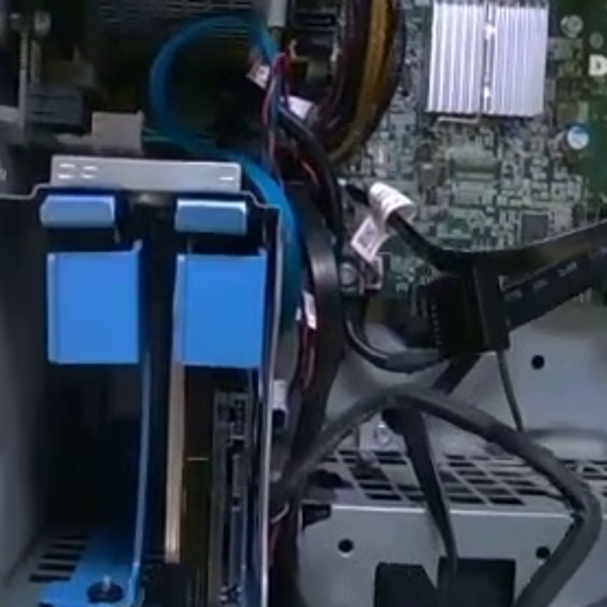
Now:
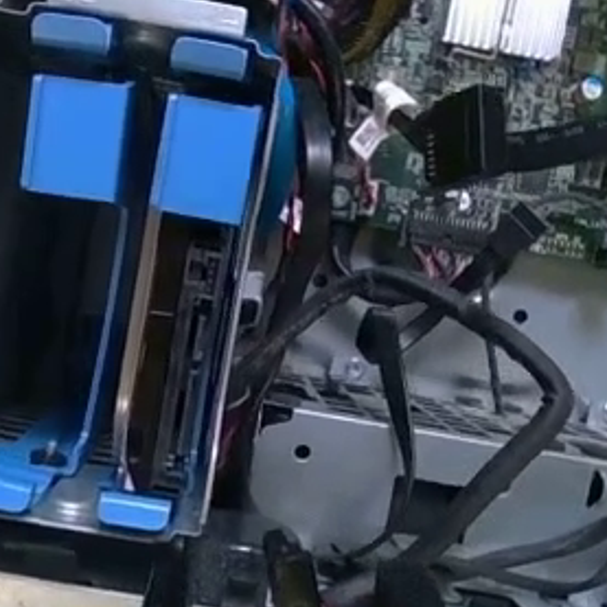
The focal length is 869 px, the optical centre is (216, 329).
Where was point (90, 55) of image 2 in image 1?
[98, 229]
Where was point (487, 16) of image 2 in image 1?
[466, 82]
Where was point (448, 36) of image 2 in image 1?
[431, 106]
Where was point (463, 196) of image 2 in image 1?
hidden
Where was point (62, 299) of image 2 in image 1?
[91, 405]
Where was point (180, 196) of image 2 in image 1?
[200, 350]
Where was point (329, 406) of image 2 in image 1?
[365, 492]
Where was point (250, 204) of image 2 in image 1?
[268, 344]
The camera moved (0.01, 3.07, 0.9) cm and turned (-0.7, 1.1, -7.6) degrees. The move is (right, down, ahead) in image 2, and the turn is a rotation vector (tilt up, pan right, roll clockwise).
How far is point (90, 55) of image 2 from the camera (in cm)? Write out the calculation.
In image 1: (98, 229)
Lens distortion: small
Without the rotation = (98, 229) rotated by (0.7, -1.1, 7.6) degrees = (96, 202)
Parallax in y = 202 - 55 = 147 px
Pixels from centre = 202 - 329 = -127 px
Depth = (focal length × move down - pixels from centre × move ahead) / parallax = (869 × 3.07 - (-127) × 0.9) / 147 = (2667.83 - (-114.3)) / 147 = 2782.13 / 147 = 18.9 cm
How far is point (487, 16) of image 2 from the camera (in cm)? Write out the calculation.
In image 1: (466, 82)
Lens distortion: small
Without the rotation = (466, 82) rotated by (0.7, -1.1, 7.6) degrees = (480, 106)
Parallax in y = 106 - 16 = 90 px
Pixels from centre = 106 - 329 = -223 px
Depth = (focal length × move down - pixels from centre × move ahead) / parallax = (869 × 3.07 - (-223) × 0.9) / 90 = (2667.83 - (-200.7)) / 90 = 2868.53 / 90 = 31.9 cm
